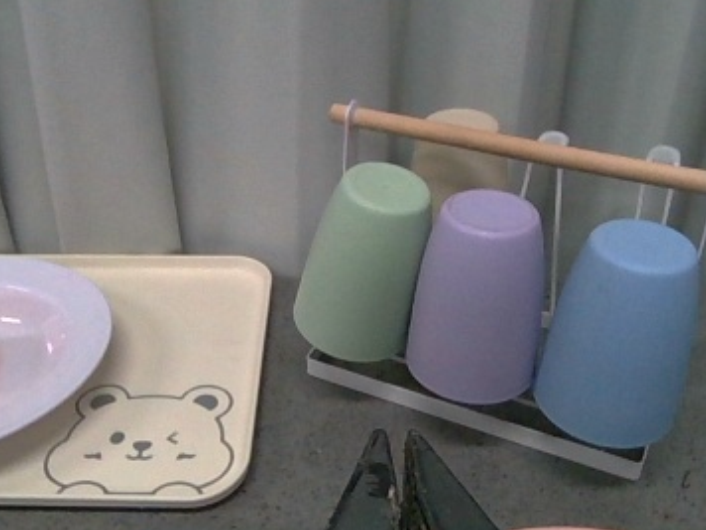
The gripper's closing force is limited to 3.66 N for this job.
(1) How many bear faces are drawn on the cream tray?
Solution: One
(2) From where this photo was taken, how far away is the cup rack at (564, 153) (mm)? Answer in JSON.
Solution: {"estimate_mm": 488}
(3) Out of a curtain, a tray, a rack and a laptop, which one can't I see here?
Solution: Laptop
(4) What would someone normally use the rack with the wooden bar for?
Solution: It is used for holding cups and letting them dry.
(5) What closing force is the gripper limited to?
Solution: 3.66 N
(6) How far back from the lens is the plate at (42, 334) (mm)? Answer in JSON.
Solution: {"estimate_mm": 579}
